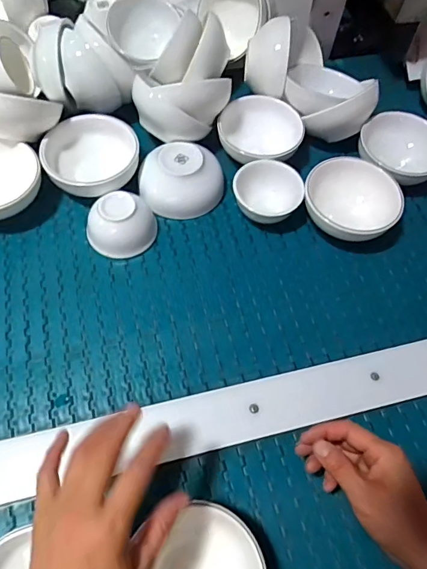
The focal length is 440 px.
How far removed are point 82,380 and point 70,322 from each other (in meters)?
0.069

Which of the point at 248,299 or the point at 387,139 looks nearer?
the point at 248,299

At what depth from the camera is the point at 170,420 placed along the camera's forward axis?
0.439 meters

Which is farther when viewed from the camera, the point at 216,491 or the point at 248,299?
the point at 248,299

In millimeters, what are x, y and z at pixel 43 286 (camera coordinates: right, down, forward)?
(-197, 2, 509)

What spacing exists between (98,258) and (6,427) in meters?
0.208

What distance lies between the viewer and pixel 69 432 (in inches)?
13.49

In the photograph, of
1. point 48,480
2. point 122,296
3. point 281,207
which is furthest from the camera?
point 281,207

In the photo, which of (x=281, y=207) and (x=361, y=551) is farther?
(x=281, y=207)

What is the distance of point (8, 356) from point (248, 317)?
26.3 cm

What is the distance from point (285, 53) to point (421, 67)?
0.231 m

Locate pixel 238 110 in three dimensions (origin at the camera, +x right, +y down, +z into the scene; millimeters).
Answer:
(35, -243, 613)

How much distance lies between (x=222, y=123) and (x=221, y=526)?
0.502 metres

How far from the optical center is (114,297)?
1.667 ft

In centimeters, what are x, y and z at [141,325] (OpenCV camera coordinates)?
(-8.1, 4.6, 49.3)

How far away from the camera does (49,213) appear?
0.556m

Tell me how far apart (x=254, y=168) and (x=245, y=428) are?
313mm

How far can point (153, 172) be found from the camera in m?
0.549

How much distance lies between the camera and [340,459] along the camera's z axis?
34.9 centimetres

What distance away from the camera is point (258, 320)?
50.2 centimetres

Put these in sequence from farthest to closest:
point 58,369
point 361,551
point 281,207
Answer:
point 281,207 > point 58,369 > point 361,551

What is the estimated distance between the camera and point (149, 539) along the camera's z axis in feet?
0.978

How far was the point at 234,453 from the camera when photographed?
43.1 centimetres
